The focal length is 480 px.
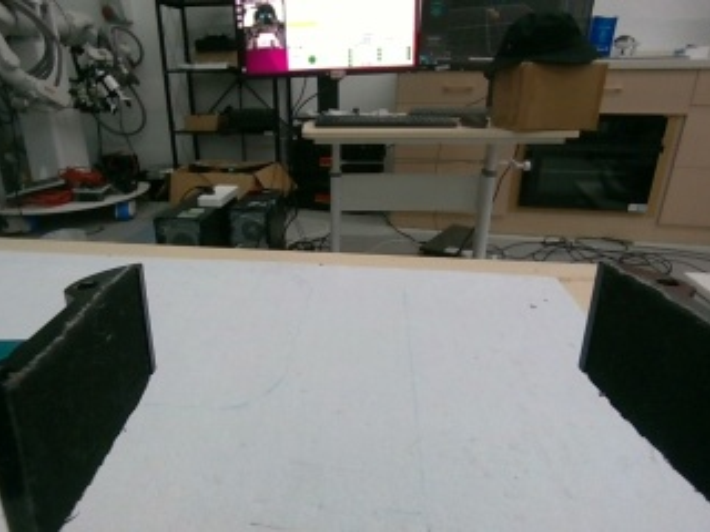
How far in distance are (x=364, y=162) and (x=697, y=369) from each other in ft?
8.65

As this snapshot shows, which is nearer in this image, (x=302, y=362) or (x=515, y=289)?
(x=302, y=362)

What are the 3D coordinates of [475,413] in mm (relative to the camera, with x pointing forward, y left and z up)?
(246, -60, -74)

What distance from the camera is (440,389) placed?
0.862ft

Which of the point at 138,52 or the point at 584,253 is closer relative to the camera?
the point at 584,253

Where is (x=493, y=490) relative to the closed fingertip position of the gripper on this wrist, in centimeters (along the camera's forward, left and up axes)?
(8.7, -5.7, -8.3)

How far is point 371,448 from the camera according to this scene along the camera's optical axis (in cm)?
21.9

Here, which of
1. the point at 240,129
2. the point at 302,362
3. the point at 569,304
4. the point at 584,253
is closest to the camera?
the point at 302,362

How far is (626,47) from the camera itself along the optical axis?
2547mm

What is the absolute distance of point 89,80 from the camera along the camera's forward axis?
2.58 m

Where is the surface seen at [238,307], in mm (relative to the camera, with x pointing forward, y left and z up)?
(346, 85, -30)

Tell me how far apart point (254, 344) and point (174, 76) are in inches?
128.50

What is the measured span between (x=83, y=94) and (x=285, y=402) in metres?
2.92

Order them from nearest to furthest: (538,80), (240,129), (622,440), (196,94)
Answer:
(622,440) → (538,80) → (240,129) → (196,94)

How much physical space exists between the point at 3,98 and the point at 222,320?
288.6 cm

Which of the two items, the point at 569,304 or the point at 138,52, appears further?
the point at 138,52

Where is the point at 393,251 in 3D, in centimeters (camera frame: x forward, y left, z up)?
(230.0, -17.7, 6.7)

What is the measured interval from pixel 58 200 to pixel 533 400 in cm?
283.2

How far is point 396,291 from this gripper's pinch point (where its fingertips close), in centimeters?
26.8

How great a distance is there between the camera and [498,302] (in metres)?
0.36

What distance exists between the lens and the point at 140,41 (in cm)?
306.1

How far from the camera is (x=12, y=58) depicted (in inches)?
86.92

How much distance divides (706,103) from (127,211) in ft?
9.69

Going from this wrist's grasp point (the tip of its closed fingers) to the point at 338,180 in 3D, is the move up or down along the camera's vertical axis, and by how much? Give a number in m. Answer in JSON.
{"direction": "up", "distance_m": 0.328}

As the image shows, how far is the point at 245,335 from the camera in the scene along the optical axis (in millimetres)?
308

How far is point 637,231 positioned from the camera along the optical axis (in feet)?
8.33

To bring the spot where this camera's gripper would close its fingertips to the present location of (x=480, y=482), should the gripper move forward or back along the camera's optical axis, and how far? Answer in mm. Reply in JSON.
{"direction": "forward", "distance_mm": 92}
